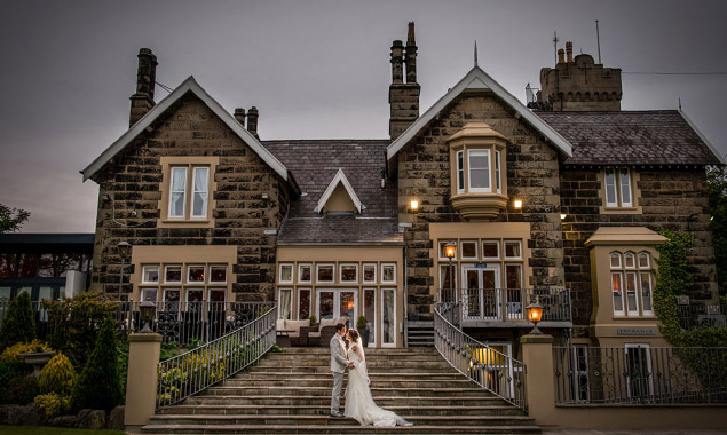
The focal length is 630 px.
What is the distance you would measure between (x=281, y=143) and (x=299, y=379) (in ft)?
46.6

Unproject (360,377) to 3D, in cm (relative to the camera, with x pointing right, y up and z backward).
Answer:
(-7, -337, -1341)

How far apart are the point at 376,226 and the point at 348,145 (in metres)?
5.97

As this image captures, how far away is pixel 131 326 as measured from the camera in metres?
18.0

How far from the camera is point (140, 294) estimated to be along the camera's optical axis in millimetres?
21422

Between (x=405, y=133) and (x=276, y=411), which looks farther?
(x=405, y=133)

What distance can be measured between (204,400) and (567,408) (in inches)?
316

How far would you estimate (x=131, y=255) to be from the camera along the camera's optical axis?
845 inches

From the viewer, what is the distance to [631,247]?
72.4ft

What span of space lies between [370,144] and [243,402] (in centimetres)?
1524

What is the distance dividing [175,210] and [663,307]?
17.1m

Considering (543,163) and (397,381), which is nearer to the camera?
(397,381)

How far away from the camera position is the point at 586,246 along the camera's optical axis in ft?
73.9

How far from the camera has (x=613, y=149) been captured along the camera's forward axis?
2352 centimetres

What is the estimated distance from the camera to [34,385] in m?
14.7

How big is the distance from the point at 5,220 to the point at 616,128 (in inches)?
1258

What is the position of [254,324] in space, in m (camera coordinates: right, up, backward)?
(-2.86, -2.81, -16.69)

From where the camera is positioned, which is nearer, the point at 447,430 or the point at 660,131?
the point at 447,430

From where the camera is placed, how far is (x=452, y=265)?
71.1 ft

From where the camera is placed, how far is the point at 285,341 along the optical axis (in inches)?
753

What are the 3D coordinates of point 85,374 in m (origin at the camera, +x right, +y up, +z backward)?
(-6.08, -3.44, -13.88)
